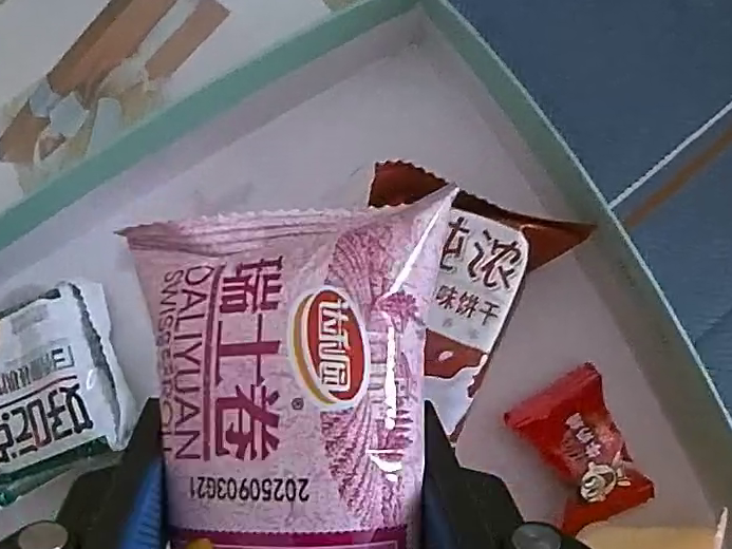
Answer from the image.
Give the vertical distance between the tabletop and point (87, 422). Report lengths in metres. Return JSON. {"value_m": 0.03}
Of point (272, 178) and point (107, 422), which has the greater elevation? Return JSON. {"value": "point (107, 422)"}
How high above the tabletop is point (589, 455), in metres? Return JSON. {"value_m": 0.02}
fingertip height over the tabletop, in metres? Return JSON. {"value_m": 0.06}
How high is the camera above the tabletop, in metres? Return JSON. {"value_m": 0.19}
